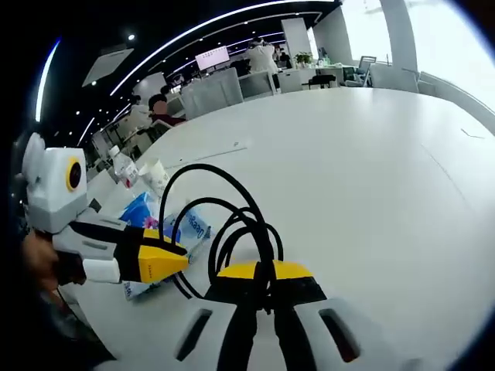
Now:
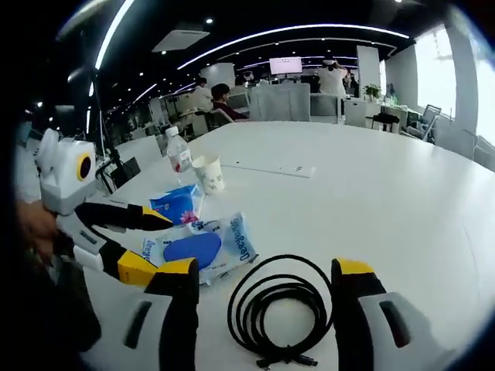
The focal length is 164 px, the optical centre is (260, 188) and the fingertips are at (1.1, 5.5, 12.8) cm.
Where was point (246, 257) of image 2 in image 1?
[201, 233]
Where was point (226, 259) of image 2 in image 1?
[186, 243]
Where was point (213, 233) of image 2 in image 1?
[171, 226]
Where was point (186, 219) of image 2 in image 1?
[148, 225]
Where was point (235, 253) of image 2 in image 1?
[192, 235]
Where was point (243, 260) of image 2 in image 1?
[200, 237]
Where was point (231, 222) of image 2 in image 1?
[183, 209]
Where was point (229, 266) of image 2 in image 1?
[190, 248]
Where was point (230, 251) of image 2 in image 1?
[188, 235]
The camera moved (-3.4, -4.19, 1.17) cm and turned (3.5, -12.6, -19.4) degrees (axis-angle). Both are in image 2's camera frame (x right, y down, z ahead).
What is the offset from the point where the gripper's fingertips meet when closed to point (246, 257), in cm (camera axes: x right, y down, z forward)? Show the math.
In image 1: (201, 233)
Lens distortion: too large to triangulate
Depth by eye: about 21.3 cm
Right of the camera: about -2.0 cm
Down from the camera: about 9.6 cm
Offset = (right, down, depth) - fingertips = (-2.0, 9.6, 21.3) - (1.1, 5.5, 12.8) = (-3.1, 4.1, 8.5) cm
If I closed now, would that point be between the fingertips? no
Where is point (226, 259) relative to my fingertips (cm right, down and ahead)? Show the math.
In image 1: (186, 243)
Lens distortion: too large to triangulate
Depth by eye: about 22.4 cm
Right of the camera: about -5.1 cm
Down from the camera: about 10.5 cm
Offset = (right, down, depth) - fingertips = (-5.1, 10.5, 22.4) - (1.1, 5.5, 12.8) = (-6.2, 5.0, 9.6) cm
If I closed now, would that point be between the fingertips? no
